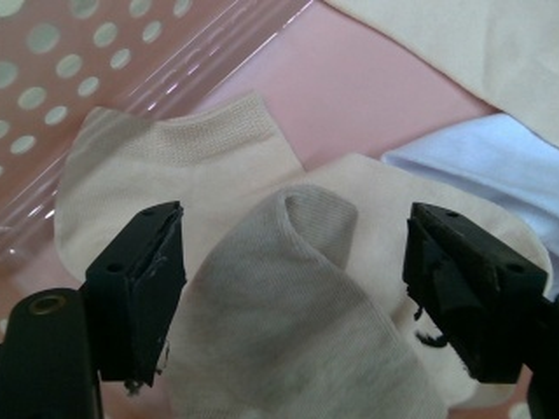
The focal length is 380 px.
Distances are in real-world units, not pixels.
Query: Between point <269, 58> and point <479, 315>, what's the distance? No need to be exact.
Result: about 128 mm
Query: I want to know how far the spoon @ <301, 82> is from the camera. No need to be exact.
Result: I can't find the spoon in this picture.
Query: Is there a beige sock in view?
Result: yes
